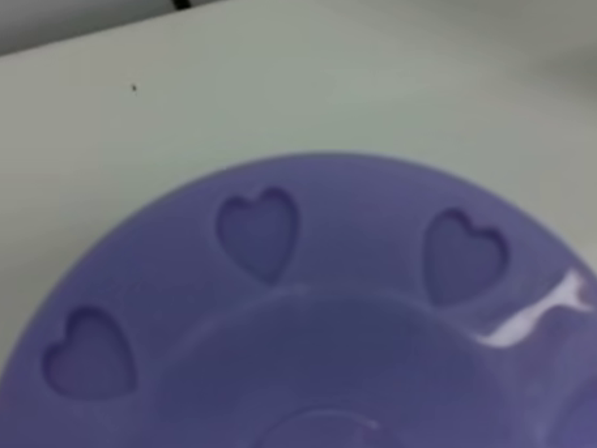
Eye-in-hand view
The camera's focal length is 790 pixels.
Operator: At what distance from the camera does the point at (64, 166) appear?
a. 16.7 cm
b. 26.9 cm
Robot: a
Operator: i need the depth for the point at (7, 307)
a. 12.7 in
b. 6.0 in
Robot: b
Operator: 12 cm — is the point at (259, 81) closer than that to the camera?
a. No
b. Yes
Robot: a
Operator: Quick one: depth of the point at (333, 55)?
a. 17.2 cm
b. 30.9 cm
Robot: a
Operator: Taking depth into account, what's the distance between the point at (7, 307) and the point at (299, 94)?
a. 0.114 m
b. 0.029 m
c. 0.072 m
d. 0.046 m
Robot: c
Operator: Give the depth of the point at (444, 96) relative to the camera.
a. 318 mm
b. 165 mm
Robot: b
